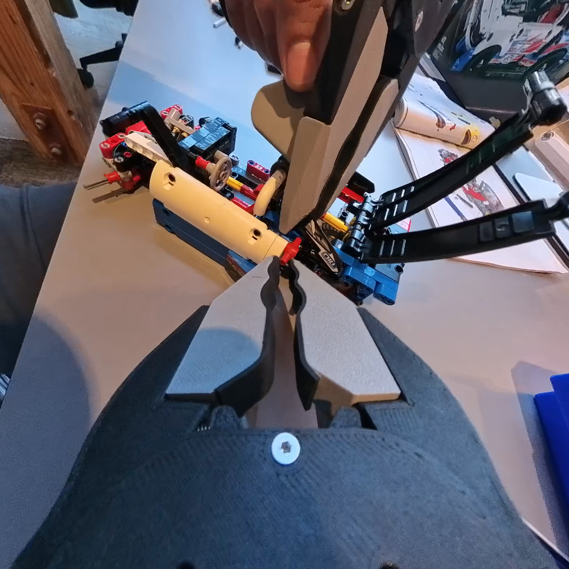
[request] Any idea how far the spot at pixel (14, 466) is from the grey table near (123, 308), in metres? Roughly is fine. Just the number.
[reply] 0.08
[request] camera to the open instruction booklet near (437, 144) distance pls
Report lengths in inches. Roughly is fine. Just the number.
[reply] 15
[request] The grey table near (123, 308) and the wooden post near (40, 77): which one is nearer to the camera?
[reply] grey table
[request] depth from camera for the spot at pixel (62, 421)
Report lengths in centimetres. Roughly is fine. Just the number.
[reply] 12
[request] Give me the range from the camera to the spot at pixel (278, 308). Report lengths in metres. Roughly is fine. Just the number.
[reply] 0.18
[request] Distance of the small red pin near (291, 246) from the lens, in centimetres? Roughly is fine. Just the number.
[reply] 15
